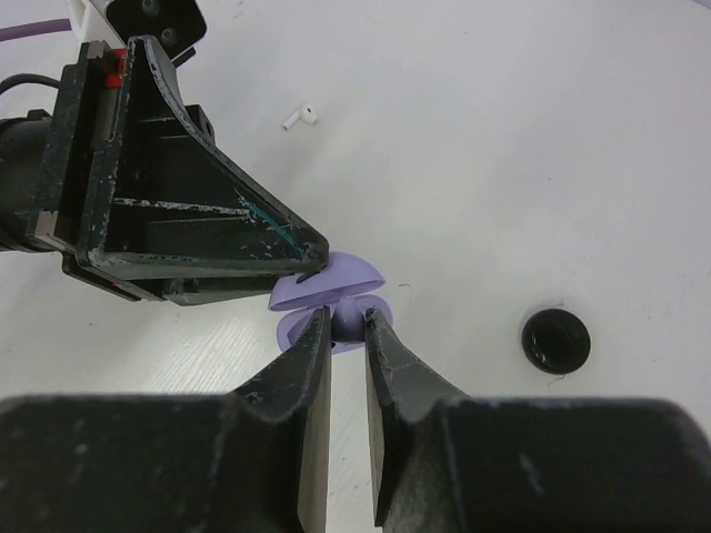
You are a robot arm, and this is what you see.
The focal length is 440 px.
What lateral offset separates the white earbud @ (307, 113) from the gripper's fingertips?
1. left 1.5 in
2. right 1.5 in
1
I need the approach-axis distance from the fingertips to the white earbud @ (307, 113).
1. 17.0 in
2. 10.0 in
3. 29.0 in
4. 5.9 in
2
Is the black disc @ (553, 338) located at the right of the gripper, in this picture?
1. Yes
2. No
1
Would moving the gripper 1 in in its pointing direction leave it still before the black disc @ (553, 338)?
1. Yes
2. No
1
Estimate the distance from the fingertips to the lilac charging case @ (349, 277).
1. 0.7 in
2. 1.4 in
1
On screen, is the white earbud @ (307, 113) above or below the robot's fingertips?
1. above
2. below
1
